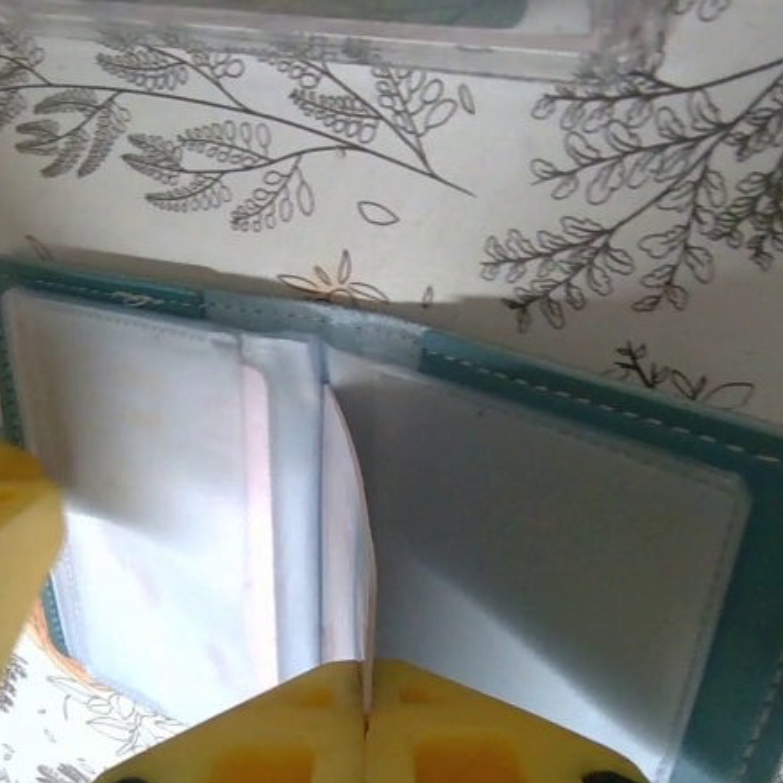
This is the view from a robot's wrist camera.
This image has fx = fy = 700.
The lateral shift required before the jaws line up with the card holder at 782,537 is 0.056m right.
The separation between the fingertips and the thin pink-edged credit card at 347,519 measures 0.035m.
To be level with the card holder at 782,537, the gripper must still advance 0.007m.
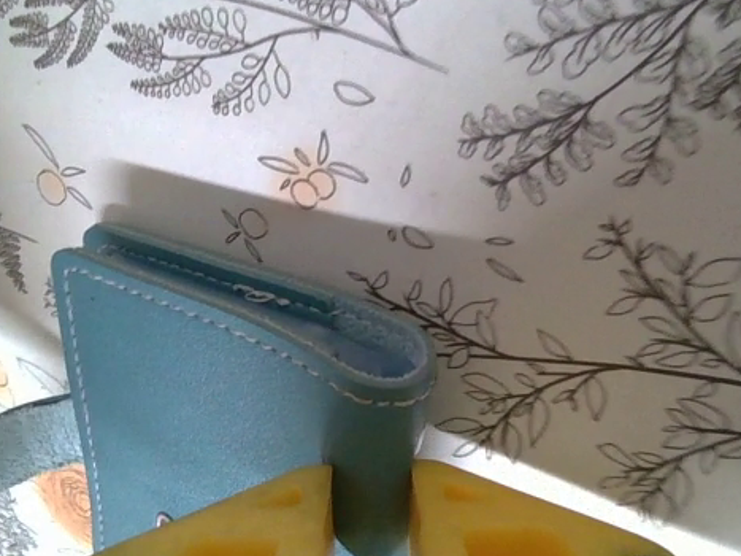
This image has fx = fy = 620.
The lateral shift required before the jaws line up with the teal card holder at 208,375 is 0.026m left.
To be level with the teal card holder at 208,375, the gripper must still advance 0.012m.
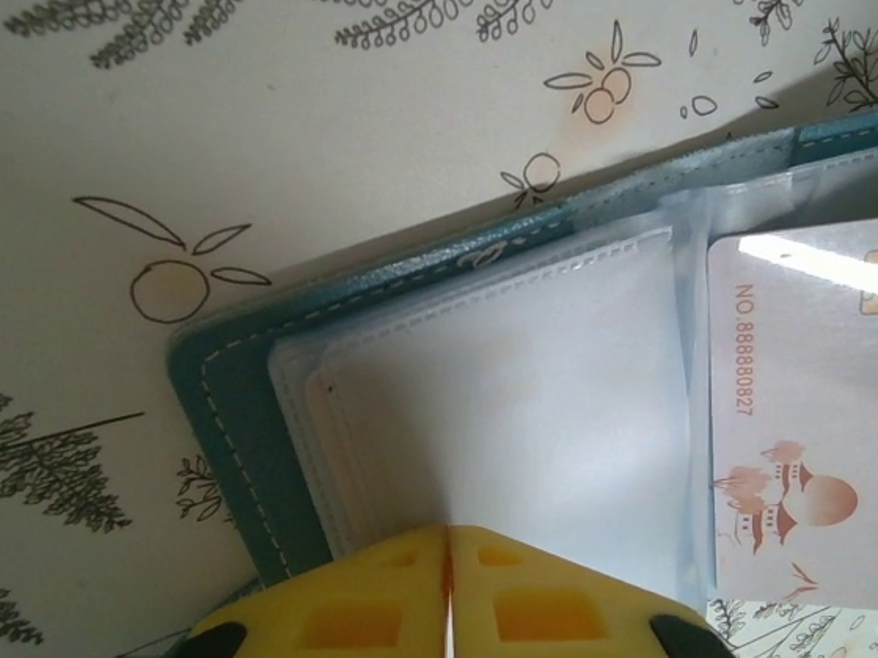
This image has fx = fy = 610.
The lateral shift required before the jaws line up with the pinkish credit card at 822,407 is 0.066m right.
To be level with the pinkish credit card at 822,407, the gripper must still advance 0.021m.
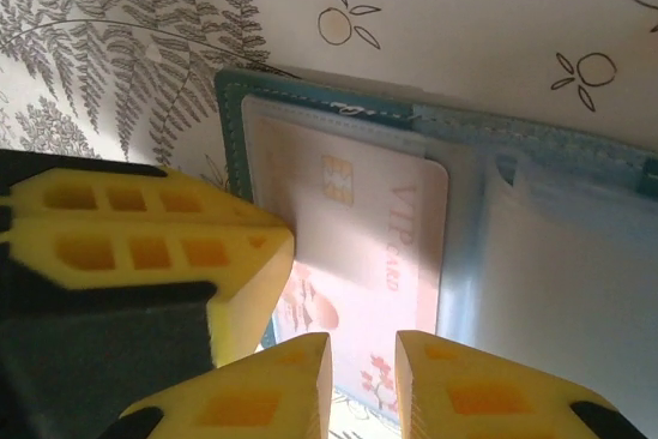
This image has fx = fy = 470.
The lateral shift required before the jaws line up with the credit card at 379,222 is 0.004m right.
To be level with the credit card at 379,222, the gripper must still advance 0.025m.
